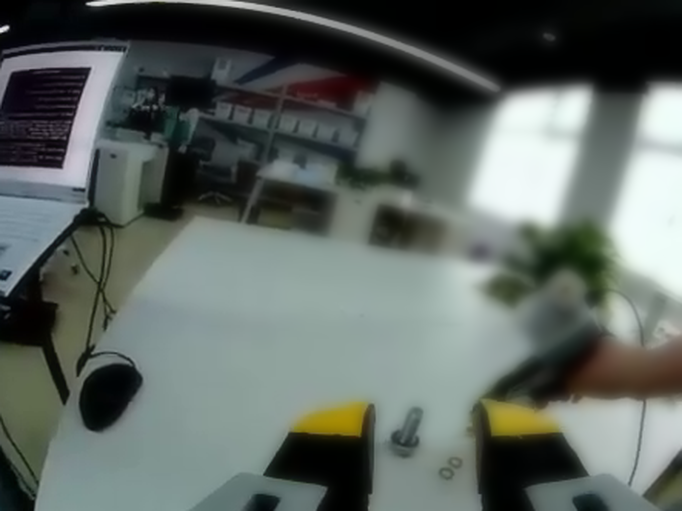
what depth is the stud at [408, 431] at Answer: About 1 foot
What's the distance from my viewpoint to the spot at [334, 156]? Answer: About 18 feet
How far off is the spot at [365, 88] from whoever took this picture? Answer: About 18 feet
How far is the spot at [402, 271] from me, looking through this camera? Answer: About 4 feet
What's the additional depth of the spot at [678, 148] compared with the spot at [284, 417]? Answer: About 3 feet
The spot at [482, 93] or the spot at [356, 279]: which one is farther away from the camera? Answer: The spot at [482, 93]
